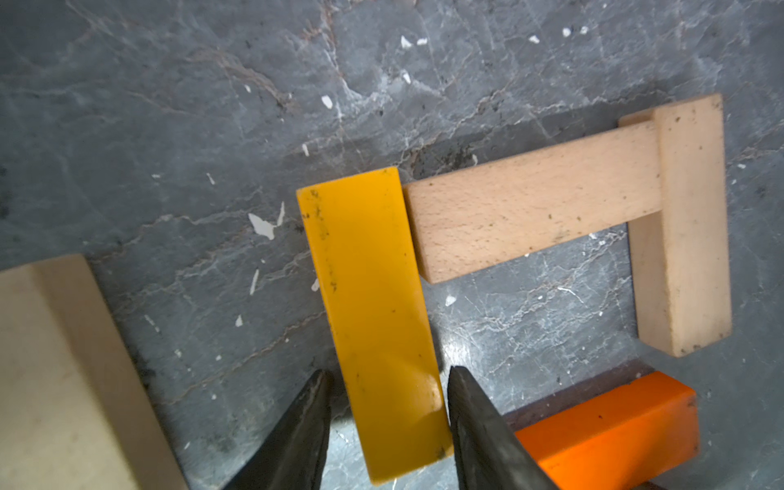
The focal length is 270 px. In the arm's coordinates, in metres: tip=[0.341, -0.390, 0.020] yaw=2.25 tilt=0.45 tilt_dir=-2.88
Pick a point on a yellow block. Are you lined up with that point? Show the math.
Yellow block: at (355, 218)
Where the gripper would land: (391, 389)
Error right in the picture ≈ -0.012 m
Error up in the picture ≈ 0.055 m
Picture right, in the arm's axes = (cos(yaw), sin(yaw)) = (cos(2.25), sin(2.25)) = (-0.628, 0.778)
Picture up, in the arm's axes = (-sin(yaw), cos(yaw)) = (-0.778, -0.628)
Move = error right × picture right + error up × picture up = -0.012 × (-0.628, 0.778) + 0.055 × (-0.778, -0.628) = (-0.035, -0.044) m
Goal = tip + move = (0.341, -0.390) + (-0.035, -0.044) = (0.306, -0.434) m
Distance to move = √((-0.035)² + (-0.044)²) = 0.056 m
Lined up (within 0.02 m)? 0.056 ≥ 0.02, so no
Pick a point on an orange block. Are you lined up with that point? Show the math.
Orange block: at (613, 441)
Where the gripper would land: (391, 389)
Error right in the picture ≈ 0.083 m
Error up in the picture ≈ -0.023 m
Picture right, in the arm's axes = (cos(yaw), sin(yaw)) = (cos(2.25), sin(2.25)) = (-0.628, 0.778)
Picture up, in the arm's axes = (-sin(yaw), cos(yaw)) = (-0.778, -0.628)
Move = error right × picture right + error up × picture up = 0.083 × (-0.628, 0.778) + (-0.023) × (-0.778, -0.628) = (-0.034, 0.079) m
Goal = tip + move = (0.341, -0.390) + (-0.034, 0.079) = (0.307, -0.311) m
Distance to move = √((-0.034)² + 0.079²) = 0.086 m
Lined up (within 0.02 m)? 0.086 ≥ 0.02, so no
